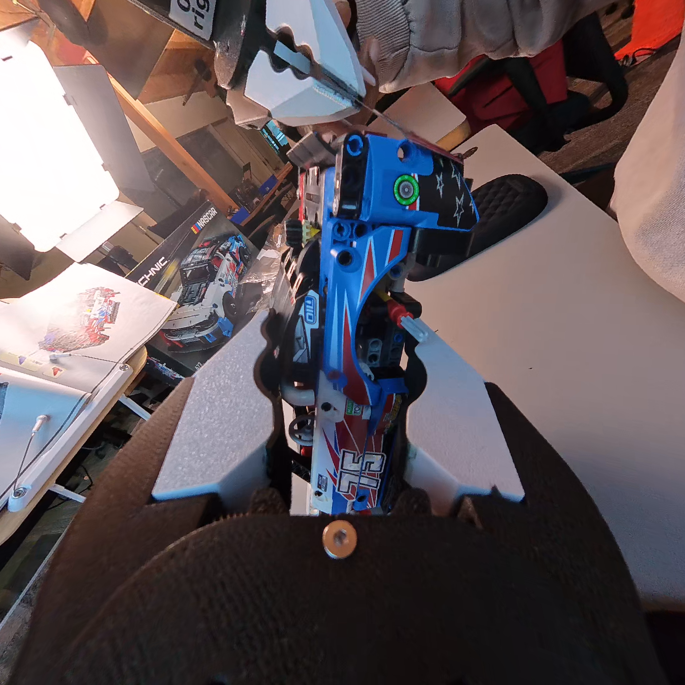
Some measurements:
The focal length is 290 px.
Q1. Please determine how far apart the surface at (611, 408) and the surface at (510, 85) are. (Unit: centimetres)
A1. 106.7 cm

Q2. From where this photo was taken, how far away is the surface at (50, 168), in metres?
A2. 0.505 m

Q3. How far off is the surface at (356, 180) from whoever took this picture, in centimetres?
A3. 8.8 cm

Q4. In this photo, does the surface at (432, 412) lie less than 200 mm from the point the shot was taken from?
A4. yes

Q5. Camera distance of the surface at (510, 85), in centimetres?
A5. 82.8 cm

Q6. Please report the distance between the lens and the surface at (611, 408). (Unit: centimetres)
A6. 17.6 cm

